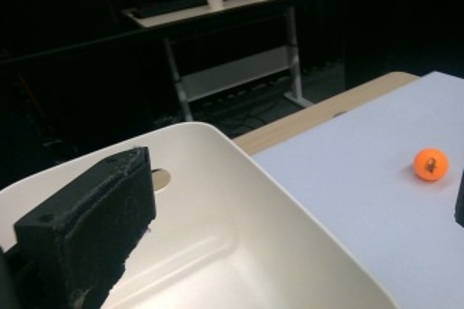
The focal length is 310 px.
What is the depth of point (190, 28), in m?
1.063
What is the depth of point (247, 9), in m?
1.151
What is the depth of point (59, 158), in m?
1.428
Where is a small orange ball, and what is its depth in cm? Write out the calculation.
Location: (430, 163)
Edge pixels: (430, 148), (430, 180)
Size in pixels = 180 - 148 = 32 px
Real size ≈ 3.9 cm
Distance = focal length · real size / size in pixels = 310 · 3.9 / 32 = 37.8 cm
